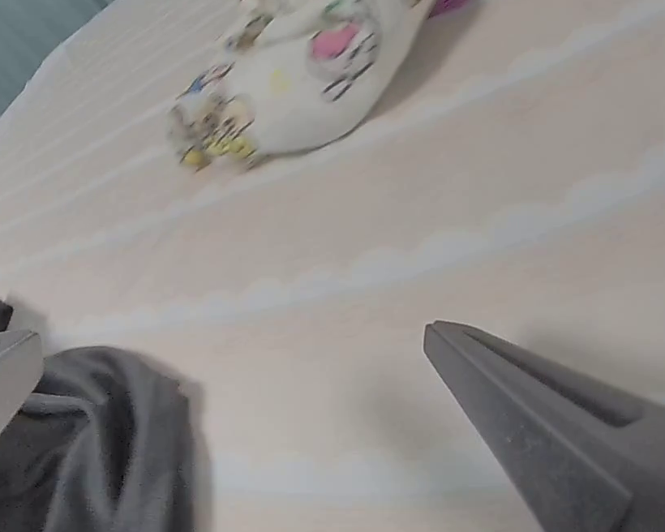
Prompt: Checking: how far is the surface at <102, 461> from the surface at <503, 392>? No need to be exact.
Response: 16cm

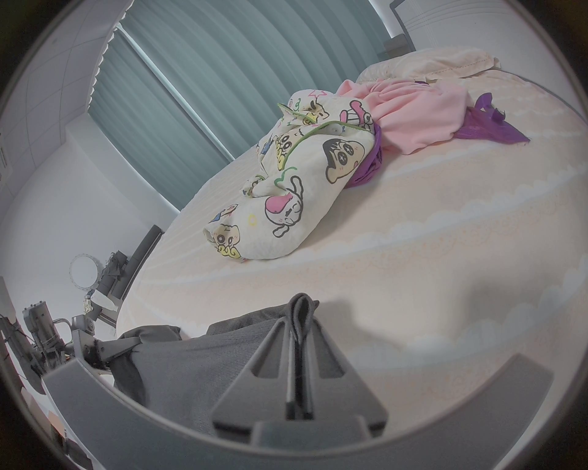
Prompt: Checking: how far is the surface at <405, 208> from the surface at <190, 211>? No need to be exact.
Response: 94cm

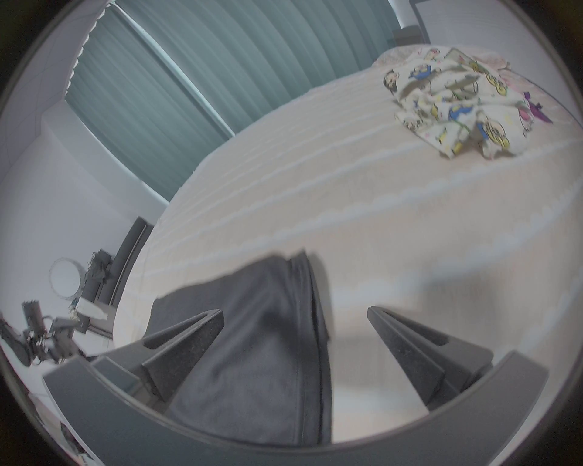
Prompt: Checking: how far is the surface at <317, 143> from the surface at <415, 311>? No need to be exact.
Response: 29cm

